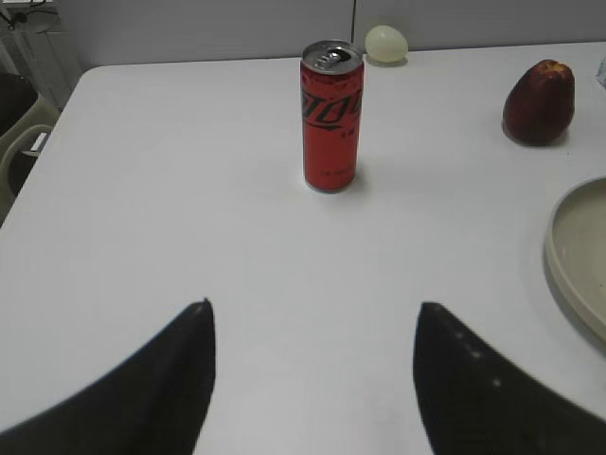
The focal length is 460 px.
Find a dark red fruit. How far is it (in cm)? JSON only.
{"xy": [540, 101], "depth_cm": 48.3}
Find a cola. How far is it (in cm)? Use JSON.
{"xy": [333, 116], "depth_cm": 39.9}
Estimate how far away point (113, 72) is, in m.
0.633
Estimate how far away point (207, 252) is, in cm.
41.7
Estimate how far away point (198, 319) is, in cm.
10.5
